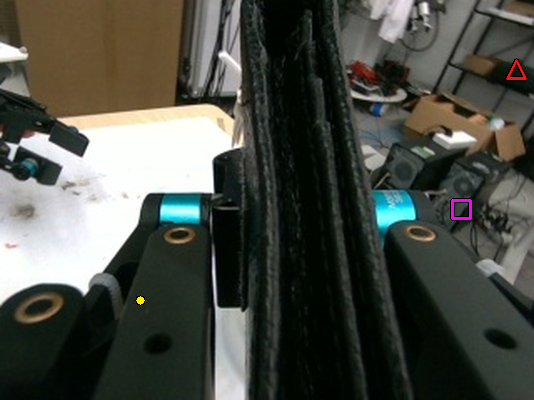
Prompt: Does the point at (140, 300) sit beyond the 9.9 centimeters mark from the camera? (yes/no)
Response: No.

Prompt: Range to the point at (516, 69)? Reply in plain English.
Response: From the viewpoint of this photo, the point at (516, 69) is 249 centimeters away.

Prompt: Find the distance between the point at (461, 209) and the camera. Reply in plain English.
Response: The point at (461, 209) is at a depth of 162 centimeters.

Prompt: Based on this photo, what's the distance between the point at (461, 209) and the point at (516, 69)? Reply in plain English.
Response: The distance separating the point at (461, 209) and the point at (516, 69) is roughly 150 centimeters.

